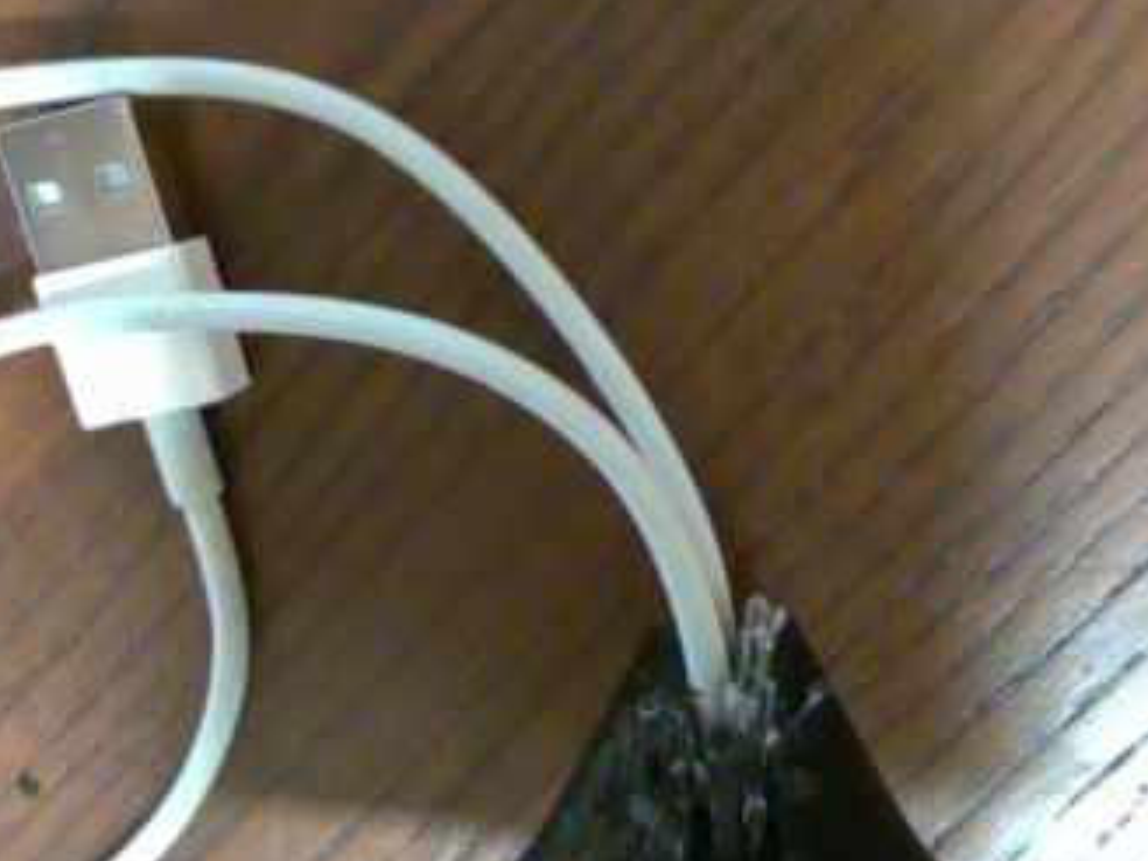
the silver USB plug @ x=75, y=169 - width: 0.01 m.
the silver USB plug @ x=75, y=169 camera depth: 0.09 m.
